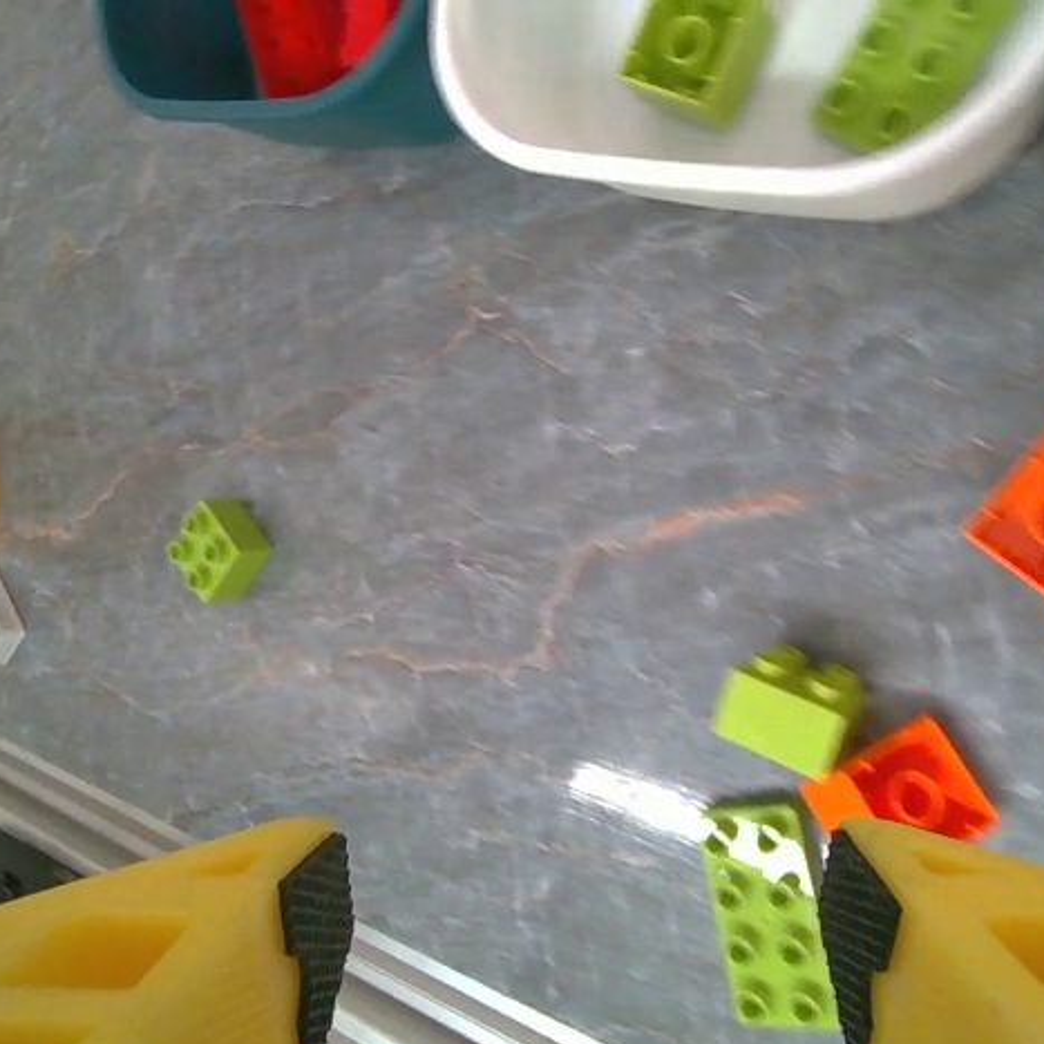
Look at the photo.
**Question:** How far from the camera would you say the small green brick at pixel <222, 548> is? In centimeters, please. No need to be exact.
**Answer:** around 35 cm

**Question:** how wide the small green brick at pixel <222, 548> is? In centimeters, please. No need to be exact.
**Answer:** around 4 cm

